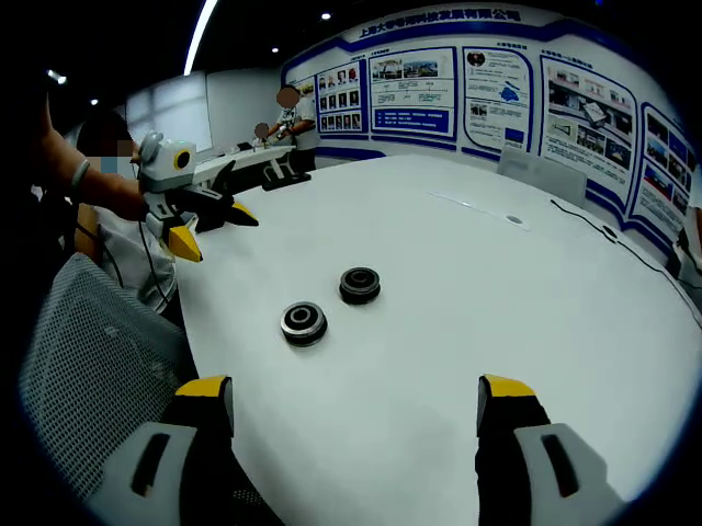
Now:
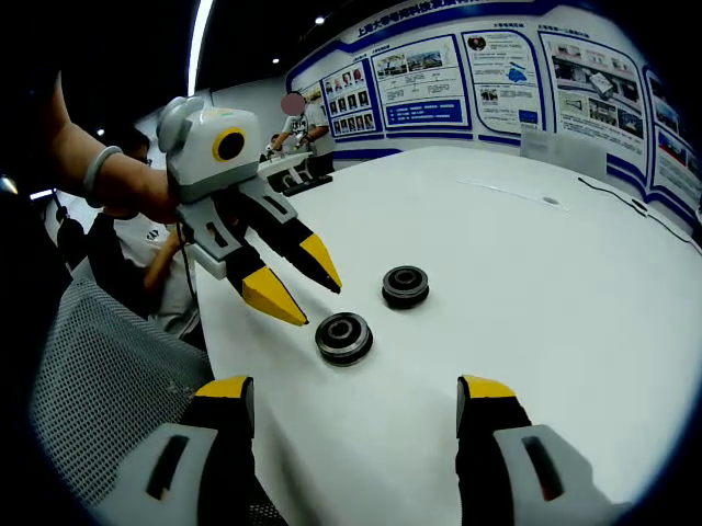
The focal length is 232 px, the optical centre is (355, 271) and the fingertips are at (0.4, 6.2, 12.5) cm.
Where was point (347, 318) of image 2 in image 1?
[307, 306]
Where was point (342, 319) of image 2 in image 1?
[303, 307]
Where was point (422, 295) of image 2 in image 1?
[374, 293]
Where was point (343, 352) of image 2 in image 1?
[301, 333]
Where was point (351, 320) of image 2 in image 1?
[310, 308]
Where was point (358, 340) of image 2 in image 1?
[314, 325]
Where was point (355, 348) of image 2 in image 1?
[311, 331]
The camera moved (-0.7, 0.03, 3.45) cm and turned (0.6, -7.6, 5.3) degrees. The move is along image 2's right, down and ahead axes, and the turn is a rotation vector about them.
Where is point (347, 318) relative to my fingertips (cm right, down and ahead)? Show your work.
Match in image 1: (307, 306)
Lens distortion: small
Without the rotation = (307, 306) rotated by (-0.6, 7.6, -5.3) degrees = (342, 311)
Shift in y = 311 - 318 = -7 px, too small to triangulate
Depth by eye: about 18.0 cm
Right of the camera = (x - centre x) * depth / focal length = (347 - 355) * 18.0 / 232 = -0.6 cm
Down from the camera = (y - centre y) * depth / focal length = (318 - 271) * 18.0 / 232 = 3.6 cm
Offset = (right, down, depth) - fingertips = (-0.6, 3.6, 18.0) - (0.4, 6.2, 12.5) = (-1.0, -2.6, 5.5) cm
Would closing now pinch that exact spot? no
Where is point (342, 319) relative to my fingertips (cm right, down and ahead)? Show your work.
Match in image 1: (303, 307)
Lens distortion: small
Without the rotation = (303, 307) rotated by (-0.6, 7.6, -5.3) degrees = (338, 312)
Shift in y = 312 - 319 = -7 px, too small to triangulate
Depth by eye: about 18.0 cm
Right of the camera = (x - centre x) * depth / focal length = (342 - 355) * 18.0 / 232 = -1.0 cm
Down from the camera = (y - centre y) * depth / focal length = (319 - 271) * 18.0 / 232 = 3.7 cm
Offset = (right, down, depth) - fingertips = (-1.0, 3.7, 18.0) - (0.4, 6.2, 12.5) = (-1.4, -2.5, 5.5) cm
Would closing now pinch that exact spot? no
